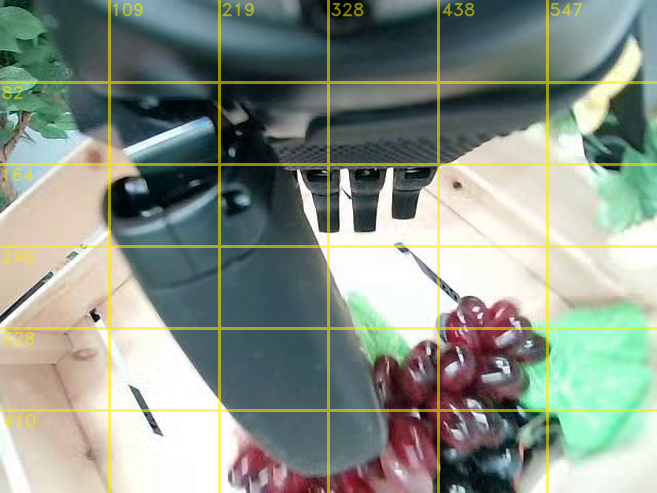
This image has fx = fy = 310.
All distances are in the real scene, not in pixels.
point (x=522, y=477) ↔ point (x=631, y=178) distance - 153 mm.
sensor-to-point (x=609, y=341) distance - 163 mm.
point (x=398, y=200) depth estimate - 149 mm.
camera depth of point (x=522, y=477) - 157 mm.
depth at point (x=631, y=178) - 126 mm.
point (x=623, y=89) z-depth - 103 mm.
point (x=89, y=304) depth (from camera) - 281 mm.
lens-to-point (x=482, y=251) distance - 232 mm.
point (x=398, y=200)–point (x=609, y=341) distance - 139 mm.
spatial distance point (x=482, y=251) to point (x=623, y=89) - 141 mm.
